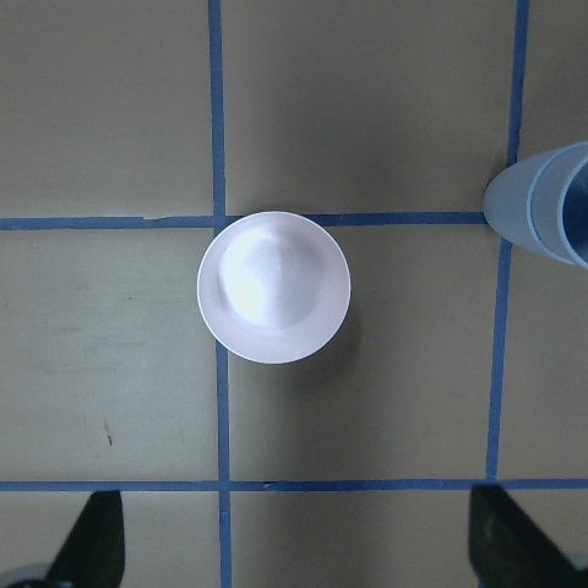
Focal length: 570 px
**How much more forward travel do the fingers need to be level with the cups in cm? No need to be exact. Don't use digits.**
Twenty-nine centimetres

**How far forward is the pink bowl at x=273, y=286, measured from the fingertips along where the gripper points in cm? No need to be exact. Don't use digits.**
Thirty-three centimetres

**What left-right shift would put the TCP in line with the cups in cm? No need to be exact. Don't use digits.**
Right: twenty-three centimetres

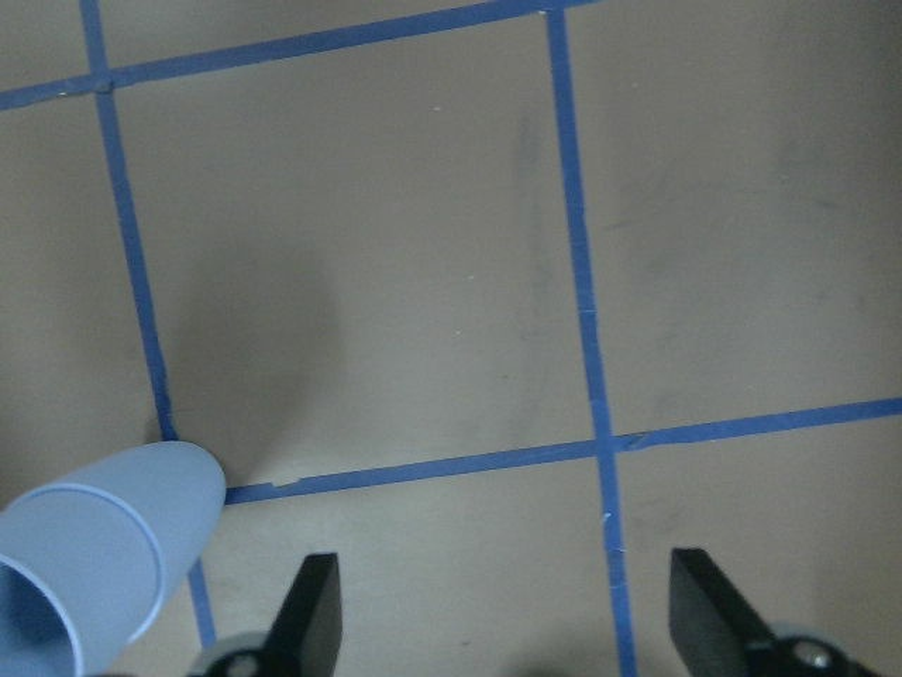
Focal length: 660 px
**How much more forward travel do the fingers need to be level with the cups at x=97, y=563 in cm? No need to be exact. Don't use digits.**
Nine centimetres

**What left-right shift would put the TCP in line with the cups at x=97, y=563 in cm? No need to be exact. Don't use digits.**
Left: fifteen centimetres

